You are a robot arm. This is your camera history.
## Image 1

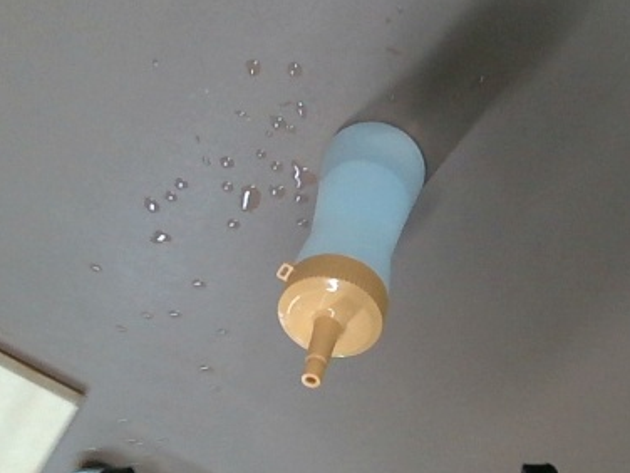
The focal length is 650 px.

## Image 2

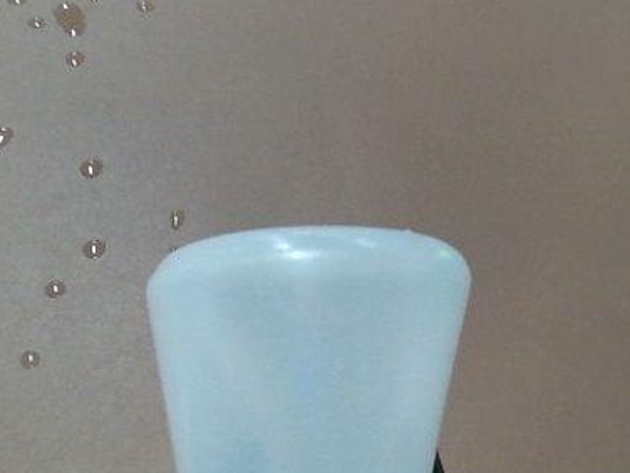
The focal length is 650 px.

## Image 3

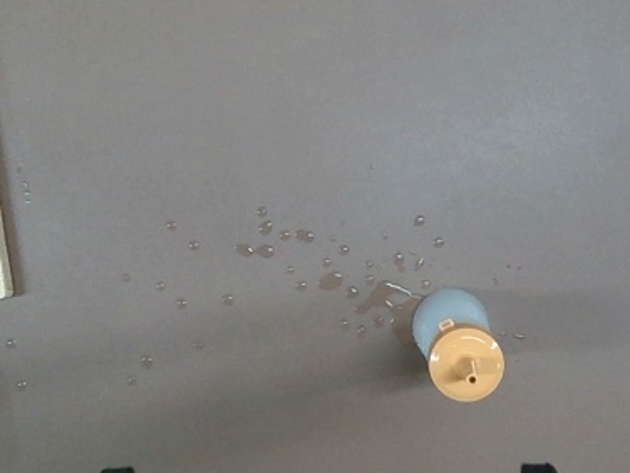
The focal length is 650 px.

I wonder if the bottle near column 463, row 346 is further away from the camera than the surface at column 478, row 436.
No.
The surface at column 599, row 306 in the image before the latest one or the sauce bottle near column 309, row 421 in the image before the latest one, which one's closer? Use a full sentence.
Between the sauce bottle near column 309, row 421 in the image before the latest one and the surface at column 599, row 306 in the image before the latest one, the one closer to the camera is the sauce bottle near column 309, row 421 in the image before the latest one.
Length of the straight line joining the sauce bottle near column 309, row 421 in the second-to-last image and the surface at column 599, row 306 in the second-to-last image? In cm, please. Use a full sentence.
In the real scene, the sauce bottle near column 309, row 421 in the second-to-last image and the surface at column 599, row 306 in the second-to-last image are separated by 28.8 cm, point to point.
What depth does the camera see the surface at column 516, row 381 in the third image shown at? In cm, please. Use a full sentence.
The distance from the camera to the surface at column 516, row 381 in the third image shown is 60.0 cm.
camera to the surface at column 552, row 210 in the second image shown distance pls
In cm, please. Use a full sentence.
The depth of the surface at column 552, row 210 in the second image shown is 37.9 cm.
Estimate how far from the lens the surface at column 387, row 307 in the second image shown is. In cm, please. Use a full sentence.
The distance from the camera to the surface at column 387, row 307 in the second image shown is 12.5 cm.
